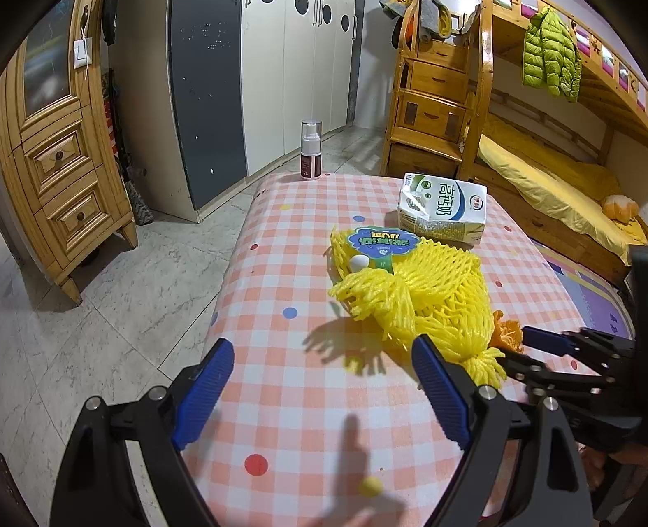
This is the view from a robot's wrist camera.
Find the distance between point (142, 244) and the spray bottle located at (311, 151).
Answer: Around 956mm
distance from camera to the milk carton located at (442, 208)?
Answer: Around 265mm
Quick one: point (398, 87) or the spray bottle located at (311, 151), which is farther out from the camera?
Answer: Point (398, 87)
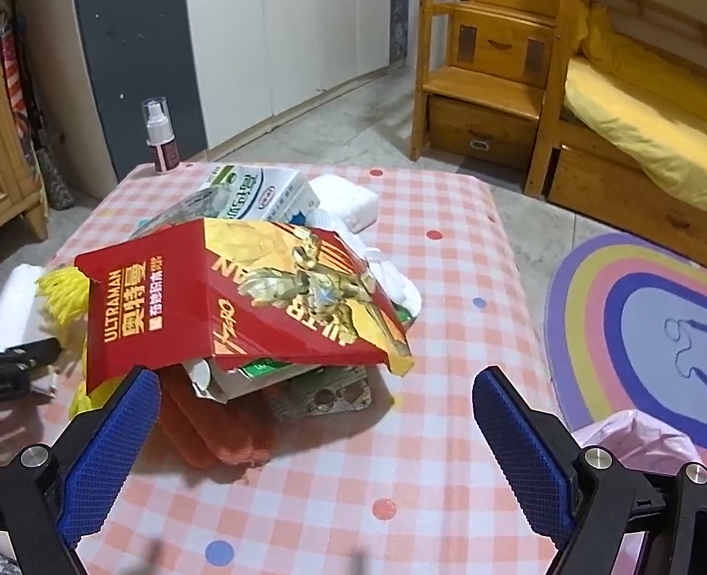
Find the distance between the pink-lined bin located at (634, 445) and the spray bottle located at (158, 136).
Answer: Around 684mm
distance from camera to the blister pack located at (330, 395)?
Answer: Around 237mm
Quick one: the pink-lined bin located at (634, 445) or the red carton located at (231, 300), which is farther out from the camera?
Answer: The pink-lined bin
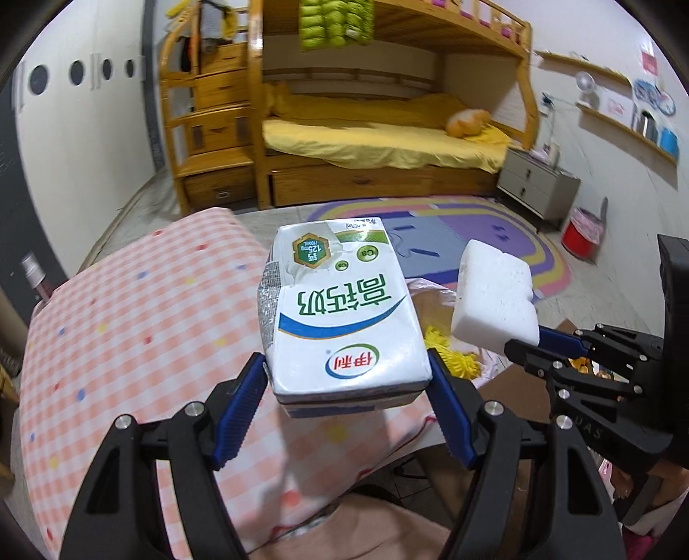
Find the distance between the white milk carton located at (345, 310) and the grey nightstand located at (538, 185).
Answer: Around 1739mm
distance from camera to the pink checked cloth located at (142, 328)?
Answer: Around 227mm
Quick one: the grey nightstand located at (538, 185) or the white milk carton located at (345, 310), which is farther out from the camera?
Answer: The grey nightstand
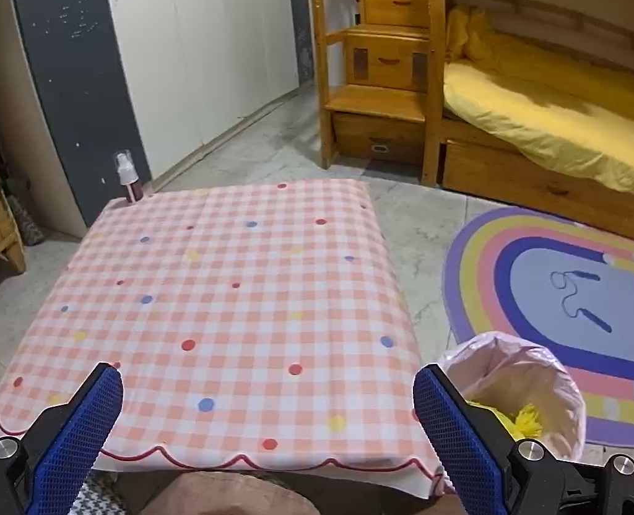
Find the distance between point (333, 434) and the pink-lined trash bin located at (518, 395).
Answer: Around 437mm
distance from camera to the pink-lined trash bin located at (518, 395)?
Answer: Around 559mm
Quick one: point (85, 408) or point (479, 208), which is farther out from the camera?
Answer: Point (479, 208)
